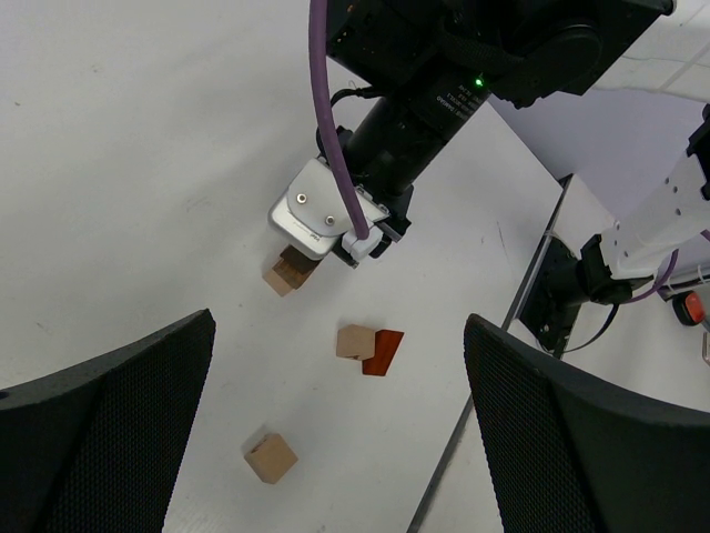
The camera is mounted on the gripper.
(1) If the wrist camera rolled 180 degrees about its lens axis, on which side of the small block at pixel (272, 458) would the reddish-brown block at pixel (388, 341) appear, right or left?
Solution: left
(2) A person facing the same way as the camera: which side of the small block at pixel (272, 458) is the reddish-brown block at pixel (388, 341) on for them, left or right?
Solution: right
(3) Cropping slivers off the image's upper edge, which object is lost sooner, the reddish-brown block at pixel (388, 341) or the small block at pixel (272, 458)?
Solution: the reddish-brown block
